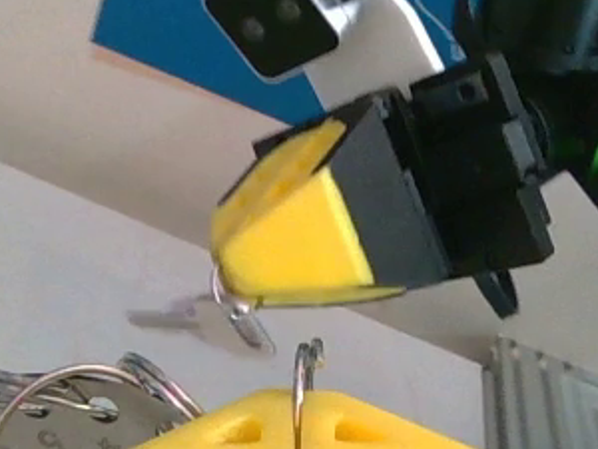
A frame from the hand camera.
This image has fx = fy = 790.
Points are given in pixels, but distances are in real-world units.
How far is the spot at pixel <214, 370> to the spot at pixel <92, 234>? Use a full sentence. The spot at pixel <92, 234> lies at a distance from the spot at pixel <214, 370> of about 18.5 cm.
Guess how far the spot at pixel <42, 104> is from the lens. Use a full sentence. The estimated depth of the spot at pixel <42, 104> from the camera is 80.3 cm.
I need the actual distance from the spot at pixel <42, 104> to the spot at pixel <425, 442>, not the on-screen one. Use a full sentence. In the real scene, the spot at pixel <42, 104> and the spot at pixel <425, 442> are separated by 78.9 cm, point to point.
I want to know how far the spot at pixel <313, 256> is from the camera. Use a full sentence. The depth of the spot at pixel <313, 256> is 21.7 cm.
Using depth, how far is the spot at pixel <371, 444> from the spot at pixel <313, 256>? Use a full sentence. The distance of the spot at pixel <371, 444> from the spot at pixel <313, 256> is about 13.8 cm.
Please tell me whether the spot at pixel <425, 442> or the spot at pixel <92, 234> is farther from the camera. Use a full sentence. Between the spot at pixel <425, 442> and the spot at pixel <92, 234>, the one lying at greater depth is the spot at pixel <92, 234>.
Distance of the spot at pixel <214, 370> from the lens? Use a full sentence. The camera is separated from the spot at pixel <214, 370> by 62.9 cm.
